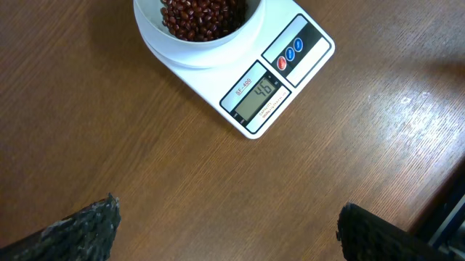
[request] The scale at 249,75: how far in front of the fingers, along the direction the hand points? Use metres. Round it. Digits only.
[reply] 0.20
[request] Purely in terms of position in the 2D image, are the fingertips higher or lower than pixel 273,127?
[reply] lower
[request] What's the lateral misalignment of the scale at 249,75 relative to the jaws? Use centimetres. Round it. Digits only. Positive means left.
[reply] -2
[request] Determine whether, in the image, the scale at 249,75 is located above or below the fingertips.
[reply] above
